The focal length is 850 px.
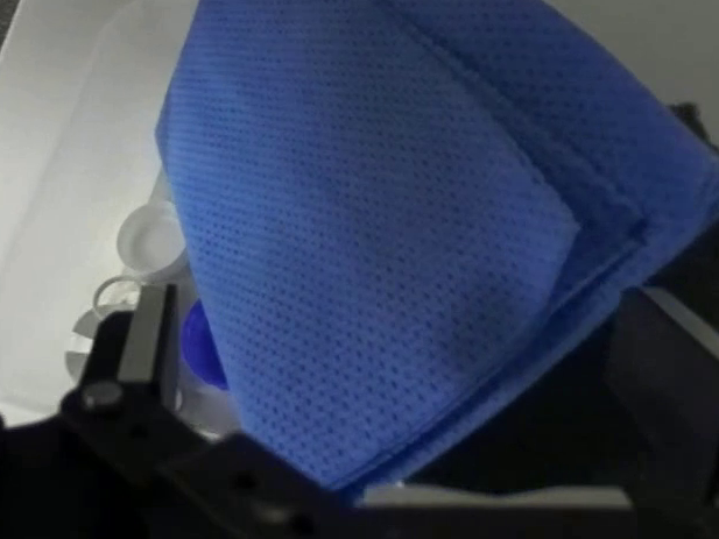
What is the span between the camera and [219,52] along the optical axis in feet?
0.990

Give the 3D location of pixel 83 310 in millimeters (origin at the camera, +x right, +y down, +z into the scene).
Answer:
(-105, 16, 317)

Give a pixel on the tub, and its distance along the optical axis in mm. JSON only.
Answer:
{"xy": [71, 150], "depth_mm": 350}

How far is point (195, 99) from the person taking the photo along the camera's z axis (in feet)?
1.014

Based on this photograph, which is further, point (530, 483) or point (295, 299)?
point (530, 483)

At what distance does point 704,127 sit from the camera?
0.316 meters

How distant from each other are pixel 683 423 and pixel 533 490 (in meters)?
0.126

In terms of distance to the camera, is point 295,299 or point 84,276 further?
point 84,276

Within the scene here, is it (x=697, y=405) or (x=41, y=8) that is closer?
(x=697, y=405)

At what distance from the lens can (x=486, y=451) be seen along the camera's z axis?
0.905ft

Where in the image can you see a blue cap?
(202, 347)

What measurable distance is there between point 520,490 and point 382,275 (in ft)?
0.300

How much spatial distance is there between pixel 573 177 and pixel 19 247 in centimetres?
23.1

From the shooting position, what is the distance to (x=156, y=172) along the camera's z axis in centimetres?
33.7

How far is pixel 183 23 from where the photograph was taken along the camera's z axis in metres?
0.366

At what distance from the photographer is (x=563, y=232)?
179 mm

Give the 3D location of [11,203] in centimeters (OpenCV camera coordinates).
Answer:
(-14.9, -2.8, 34.9)

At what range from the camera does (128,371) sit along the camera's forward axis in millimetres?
123

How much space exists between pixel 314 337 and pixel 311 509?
14.0 centimetres
